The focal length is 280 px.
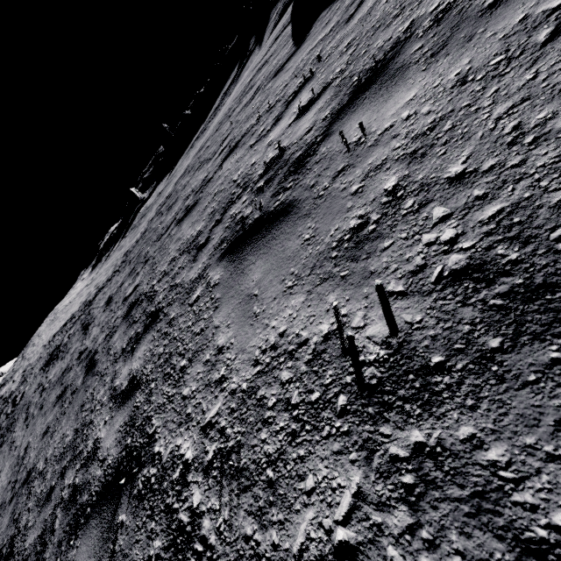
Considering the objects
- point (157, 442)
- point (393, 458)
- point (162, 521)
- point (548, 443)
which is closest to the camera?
point (548, 443)

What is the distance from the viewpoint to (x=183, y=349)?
273 cm

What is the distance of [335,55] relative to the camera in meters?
3.72

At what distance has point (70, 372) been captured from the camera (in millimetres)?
8391

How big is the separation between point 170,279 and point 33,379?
56.4 feet

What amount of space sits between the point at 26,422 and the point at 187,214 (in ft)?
35.8

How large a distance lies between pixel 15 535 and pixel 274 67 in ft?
36.0

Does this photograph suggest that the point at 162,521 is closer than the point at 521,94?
No

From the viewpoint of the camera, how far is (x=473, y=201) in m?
1.14

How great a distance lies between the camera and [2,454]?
10.9 m

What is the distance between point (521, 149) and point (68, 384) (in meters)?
9.95

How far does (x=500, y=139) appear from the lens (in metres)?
1.18

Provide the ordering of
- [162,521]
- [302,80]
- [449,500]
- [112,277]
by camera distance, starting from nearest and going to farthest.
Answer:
[449,500] → [162,521] → [302,80] → [112,277]

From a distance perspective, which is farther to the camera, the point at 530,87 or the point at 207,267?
the point at 207,267

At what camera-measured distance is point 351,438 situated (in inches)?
41.6

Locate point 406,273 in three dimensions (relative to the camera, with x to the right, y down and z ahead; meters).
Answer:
(0.55, -0.03, 1.22)

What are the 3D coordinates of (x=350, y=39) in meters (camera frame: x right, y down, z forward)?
(0.89, -3.06, 3.57)

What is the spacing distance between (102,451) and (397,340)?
11.8 ft

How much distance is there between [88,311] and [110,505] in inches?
572

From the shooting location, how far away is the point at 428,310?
42.0 inches

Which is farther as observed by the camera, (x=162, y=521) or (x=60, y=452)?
(x=60, y=452)

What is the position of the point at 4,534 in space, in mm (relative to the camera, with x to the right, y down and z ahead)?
(-4949, 4555, 5035)

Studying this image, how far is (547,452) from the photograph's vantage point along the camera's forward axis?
0.68 metres
